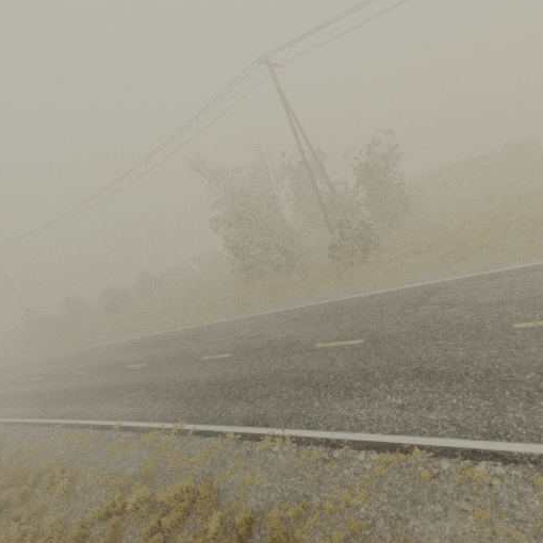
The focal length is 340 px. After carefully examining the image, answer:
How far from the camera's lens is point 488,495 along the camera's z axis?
5.99m

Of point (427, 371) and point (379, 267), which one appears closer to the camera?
point (427, 371)

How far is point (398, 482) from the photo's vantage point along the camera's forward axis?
22.5 ft

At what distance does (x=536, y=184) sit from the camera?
17.0 meters

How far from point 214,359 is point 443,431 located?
382 inches

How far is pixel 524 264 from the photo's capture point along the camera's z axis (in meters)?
11.6

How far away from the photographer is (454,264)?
14.0 m

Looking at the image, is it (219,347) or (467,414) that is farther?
(219,347)

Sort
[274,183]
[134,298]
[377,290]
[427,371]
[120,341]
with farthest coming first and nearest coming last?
[134,298] > [120,341] > [274,183] > [377,290] > [427,371]

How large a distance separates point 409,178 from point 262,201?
47.1 ft

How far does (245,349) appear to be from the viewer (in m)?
14.4

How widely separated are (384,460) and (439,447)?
1116 millimetres

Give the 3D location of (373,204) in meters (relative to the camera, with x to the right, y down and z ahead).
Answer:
(6.22, -4.09, 20.86)

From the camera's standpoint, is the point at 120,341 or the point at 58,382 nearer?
the point at 58,382

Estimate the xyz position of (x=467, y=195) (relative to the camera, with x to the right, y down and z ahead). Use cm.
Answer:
(1198, -466, 2081)

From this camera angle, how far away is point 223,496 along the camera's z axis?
329 inches

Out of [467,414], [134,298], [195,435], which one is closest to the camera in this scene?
[467,414]

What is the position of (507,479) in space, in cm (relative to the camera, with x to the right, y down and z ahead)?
(410, 362, 607)

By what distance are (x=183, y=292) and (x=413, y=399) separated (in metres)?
23.8

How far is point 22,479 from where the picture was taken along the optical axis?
41.4ft

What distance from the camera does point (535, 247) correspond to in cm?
1252
